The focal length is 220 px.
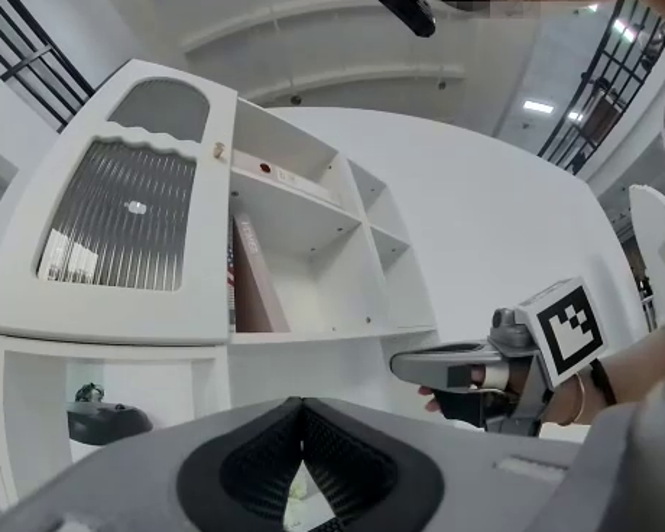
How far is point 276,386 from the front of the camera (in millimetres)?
563

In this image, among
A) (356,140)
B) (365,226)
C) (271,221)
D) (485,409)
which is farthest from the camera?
(356,140)

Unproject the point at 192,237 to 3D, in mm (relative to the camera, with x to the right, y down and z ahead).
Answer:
(-186, -43, 259)

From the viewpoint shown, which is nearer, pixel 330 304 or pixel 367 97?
pixel 330 304

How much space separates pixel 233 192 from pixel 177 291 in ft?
0.935

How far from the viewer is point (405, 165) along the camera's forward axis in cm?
126.6

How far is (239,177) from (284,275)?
1.115 feet

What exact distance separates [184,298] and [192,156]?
0.831 feet

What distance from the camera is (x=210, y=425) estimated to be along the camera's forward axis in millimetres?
63

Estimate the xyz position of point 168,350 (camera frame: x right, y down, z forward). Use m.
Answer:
(-0.185, 0.094, 0.193)

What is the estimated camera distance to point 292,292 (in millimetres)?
658

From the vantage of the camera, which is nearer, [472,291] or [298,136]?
[298,136]

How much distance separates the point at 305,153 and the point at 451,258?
74.3 cm

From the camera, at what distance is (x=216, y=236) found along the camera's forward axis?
0.284m

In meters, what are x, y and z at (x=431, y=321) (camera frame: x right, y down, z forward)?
(0.344, 0.183, 0.719)

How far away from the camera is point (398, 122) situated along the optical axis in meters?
1.545

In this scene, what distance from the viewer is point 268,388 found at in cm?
54.4

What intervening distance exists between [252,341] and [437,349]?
227 mm

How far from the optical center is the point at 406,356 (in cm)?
19.5

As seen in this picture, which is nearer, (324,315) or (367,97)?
(324,315)

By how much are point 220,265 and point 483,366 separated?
0.315 m

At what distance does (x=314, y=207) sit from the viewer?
21.00 inches

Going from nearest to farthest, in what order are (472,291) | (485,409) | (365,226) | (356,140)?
1. (485,409)
2. (365,226)
3. (472,291)
4. (356,140)
